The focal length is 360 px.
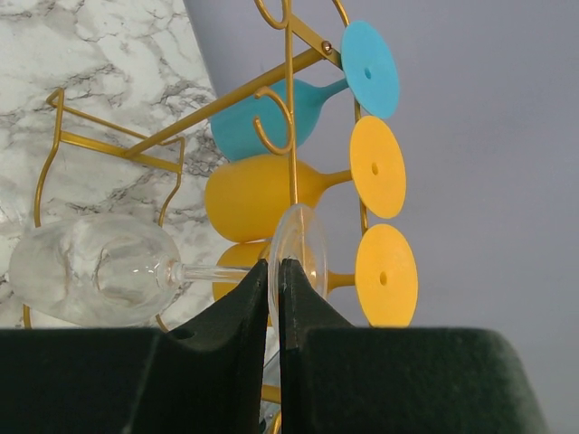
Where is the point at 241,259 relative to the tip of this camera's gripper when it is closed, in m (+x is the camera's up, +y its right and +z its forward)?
(-0.015, -0.040, 0.174)

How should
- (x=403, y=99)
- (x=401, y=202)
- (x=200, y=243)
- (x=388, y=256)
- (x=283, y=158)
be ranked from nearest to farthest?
1. (x=388, y=256)
2. (x=401, y=202)
3. (x=283, y=158)
4. (x=403, y=99)
5. (x=200, y=243)

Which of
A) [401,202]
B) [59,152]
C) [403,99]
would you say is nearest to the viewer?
[401,202]

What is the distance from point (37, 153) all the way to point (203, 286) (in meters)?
0.274

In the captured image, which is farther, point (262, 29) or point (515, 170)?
point (262, 29)

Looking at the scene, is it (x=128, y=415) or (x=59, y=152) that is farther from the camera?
(x=59, y=152)

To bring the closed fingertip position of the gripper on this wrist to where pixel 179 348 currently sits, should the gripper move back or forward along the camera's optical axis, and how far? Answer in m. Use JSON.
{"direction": "back", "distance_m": 0.113}

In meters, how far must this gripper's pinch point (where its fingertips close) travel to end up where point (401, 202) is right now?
0.156

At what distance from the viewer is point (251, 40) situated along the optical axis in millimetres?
597

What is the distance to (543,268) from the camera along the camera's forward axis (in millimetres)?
476

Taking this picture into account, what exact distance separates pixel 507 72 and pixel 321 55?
12.35 inches

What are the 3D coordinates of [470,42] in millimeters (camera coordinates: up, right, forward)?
(223, 221, 436)

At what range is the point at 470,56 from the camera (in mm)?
440

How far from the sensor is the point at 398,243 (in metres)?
0.259

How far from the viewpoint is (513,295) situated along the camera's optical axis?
50.9 centimetres

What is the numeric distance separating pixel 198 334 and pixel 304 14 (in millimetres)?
575

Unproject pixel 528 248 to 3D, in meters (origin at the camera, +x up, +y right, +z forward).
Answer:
(-0.036, 0.321, 0.477)

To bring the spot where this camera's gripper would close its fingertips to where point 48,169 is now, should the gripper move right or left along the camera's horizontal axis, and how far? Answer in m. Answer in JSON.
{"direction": "left", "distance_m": 0.265}

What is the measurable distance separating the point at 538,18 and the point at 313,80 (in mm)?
297

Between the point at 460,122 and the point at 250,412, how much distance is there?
494mm

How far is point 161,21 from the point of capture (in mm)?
539

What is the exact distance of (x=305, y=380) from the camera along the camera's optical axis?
31 mm

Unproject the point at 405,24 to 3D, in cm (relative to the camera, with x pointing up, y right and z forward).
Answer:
(26.2, 15.0, 46.8)

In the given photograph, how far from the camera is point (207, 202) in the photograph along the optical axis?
0.338m

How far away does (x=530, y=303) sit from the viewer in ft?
1.640

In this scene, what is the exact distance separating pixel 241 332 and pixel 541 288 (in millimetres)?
547
